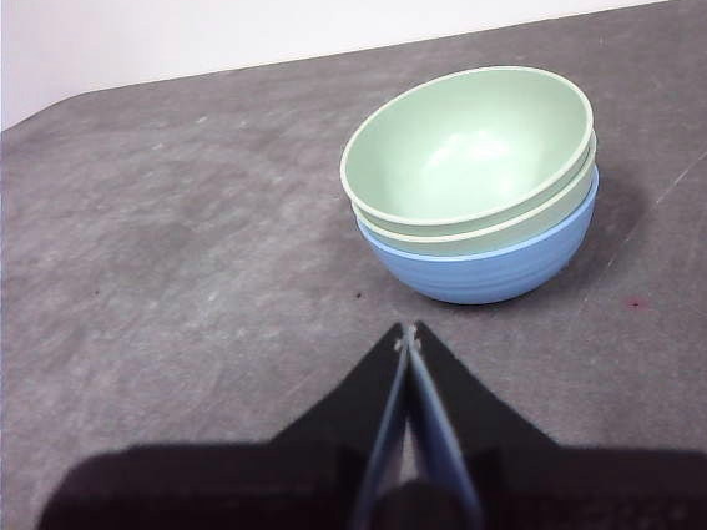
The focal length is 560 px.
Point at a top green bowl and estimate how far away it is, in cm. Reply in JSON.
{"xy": [475, 146], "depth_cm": 36.9}
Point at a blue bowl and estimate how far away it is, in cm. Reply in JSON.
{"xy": [496, 274], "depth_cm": 27.3}
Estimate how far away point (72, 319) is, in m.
0.402
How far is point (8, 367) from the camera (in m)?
0.372
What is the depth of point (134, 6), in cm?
85.9
